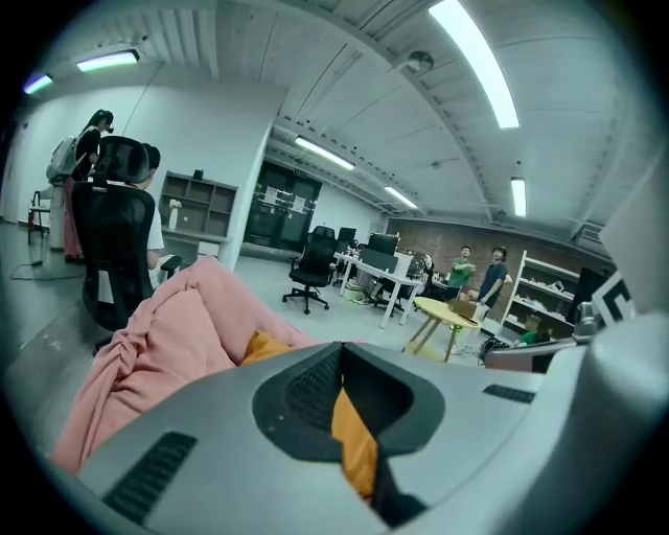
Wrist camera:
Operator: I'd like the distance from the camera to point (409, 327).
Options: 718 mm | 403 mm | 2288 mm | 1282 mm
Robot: 2288 mm
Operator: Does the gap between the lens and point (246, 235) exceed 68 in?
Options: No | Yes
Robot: Yes
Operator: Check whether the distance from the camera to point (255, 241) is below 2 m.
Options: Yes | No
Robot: No
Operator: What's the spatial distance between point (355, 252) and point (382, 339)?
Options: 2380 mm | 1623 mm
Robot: 1623 mm
